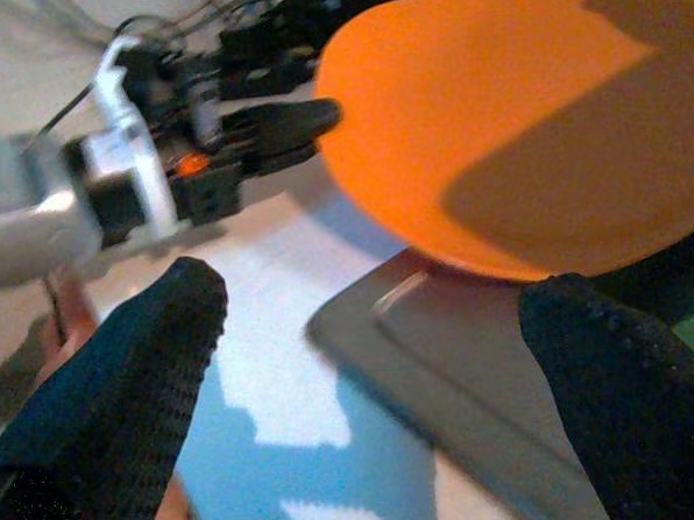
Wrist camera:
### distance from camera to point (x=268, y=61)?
roughly 52.3cm

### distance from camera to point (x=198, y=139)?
roughly 22.7cm

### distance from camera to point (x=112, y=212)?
roughly 22.2cm

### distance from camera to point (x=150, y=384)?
roughly 6.8cm

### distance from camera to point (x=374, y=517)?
roughly 14.4cm

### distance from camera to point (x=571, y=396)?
roughly 8.4cm

